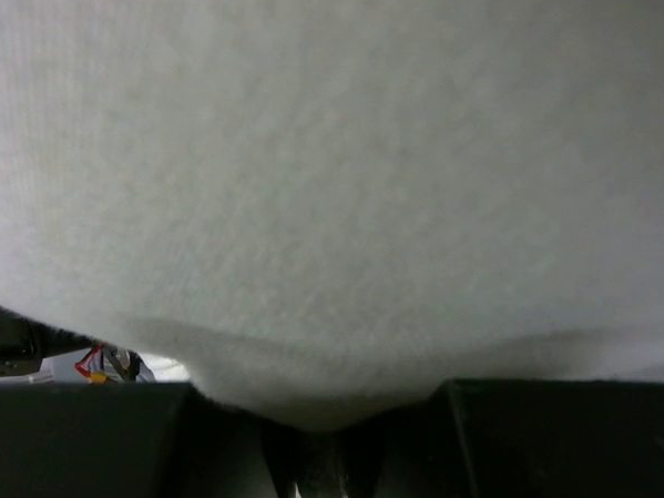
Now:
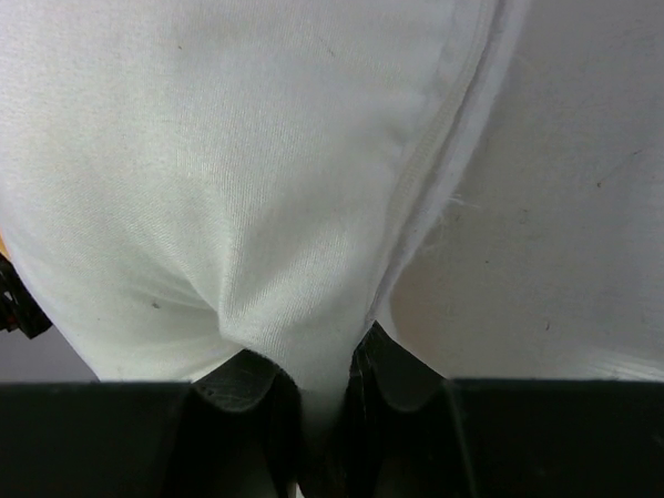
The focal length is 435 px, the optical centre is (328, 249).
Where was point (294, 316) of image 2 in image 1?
moved
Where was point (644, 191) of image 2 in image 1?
out of view
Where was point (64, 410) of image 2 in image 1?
on the gripper
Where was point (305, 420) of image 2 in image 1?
on the gripper
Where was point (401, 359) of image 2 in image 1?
on the gripper
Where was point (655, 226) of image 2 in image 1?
out of view
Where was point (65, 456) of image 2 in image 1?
on the gripper
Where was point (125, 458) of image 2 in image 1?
on the gripper
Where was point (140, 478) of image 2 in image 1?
on the gripper
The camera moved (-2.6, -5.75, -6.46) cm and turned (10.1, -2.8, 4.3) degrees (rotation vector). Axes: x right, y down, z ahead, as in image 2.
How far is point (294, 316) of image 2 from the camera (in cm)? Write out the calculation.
In image 1: it moved, so can't triangulate
Depth by eye ≈ 9.2 cm
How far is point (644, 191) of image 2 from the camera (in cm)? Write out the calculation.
In image 1: out of view, so can't triangulate
Depth by eye ≈ 16.5 cm
